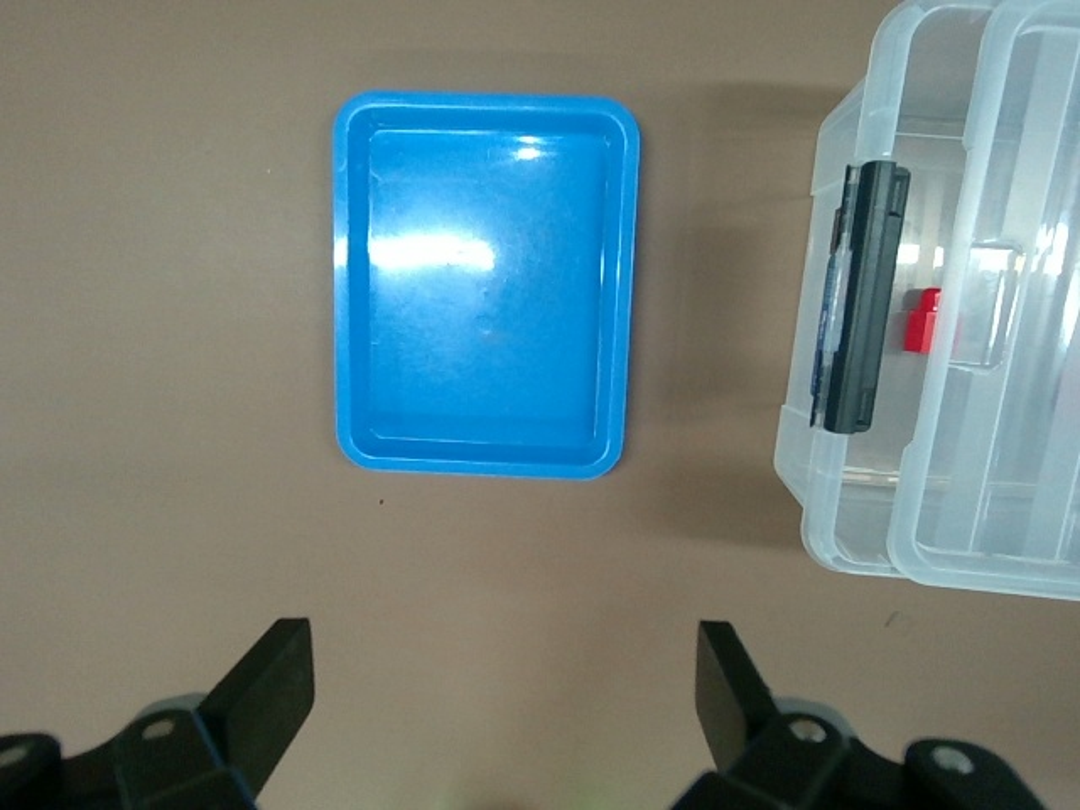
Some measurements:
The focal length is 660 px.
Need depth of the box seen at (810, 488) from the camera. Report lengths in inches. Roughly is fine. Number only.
18
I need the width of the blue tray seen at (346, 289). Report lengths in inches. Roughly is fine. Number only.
10
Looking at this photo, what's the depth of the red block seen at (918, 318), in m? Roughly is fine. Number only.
0.58
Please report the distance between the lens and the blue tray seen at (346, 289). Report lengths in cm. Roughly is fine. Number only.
59
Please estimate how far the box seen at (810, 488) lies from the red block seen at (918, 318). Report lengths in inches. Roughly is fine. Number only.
9
